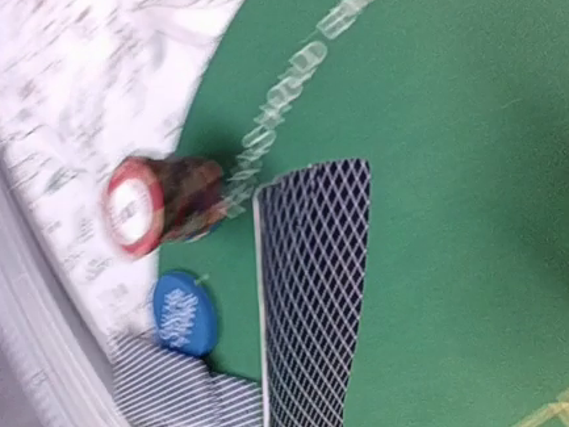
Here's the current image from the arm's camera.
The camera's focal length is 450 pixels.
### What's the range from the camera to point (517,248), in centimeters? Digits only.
14.0

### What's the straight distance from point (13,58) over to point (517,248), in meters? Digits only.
0.407

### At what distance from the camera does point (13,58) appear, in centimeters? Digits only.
33.6

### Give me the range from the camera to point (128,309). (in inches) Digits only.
10.3

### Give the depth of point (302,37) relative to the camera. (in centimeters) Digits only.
17.9

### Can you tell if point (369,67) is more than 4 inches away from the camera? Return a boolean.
true

